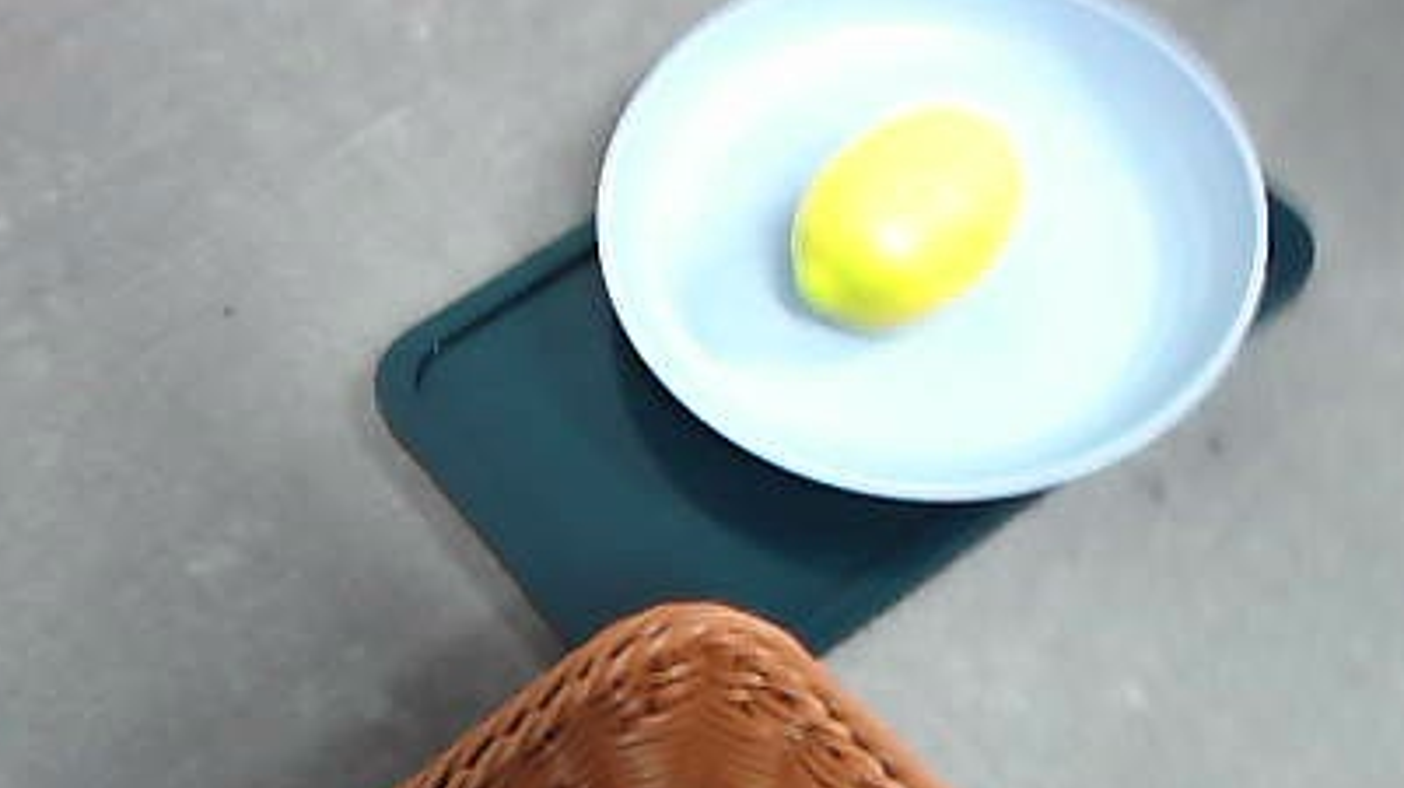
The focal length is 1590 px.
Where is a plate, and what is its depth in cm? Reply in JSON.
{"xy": [1111, 313], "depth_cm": 49.4}
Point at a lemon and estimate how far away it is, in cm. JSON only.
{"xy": [908, 215], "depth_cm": 45.5}
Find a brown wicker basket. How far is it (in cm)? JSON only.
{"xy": [691, 709], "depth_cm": 40.1}
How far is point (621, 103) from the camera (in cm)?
55.4
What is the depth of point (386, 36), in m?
0.57
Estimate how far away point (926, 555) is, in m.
0.46
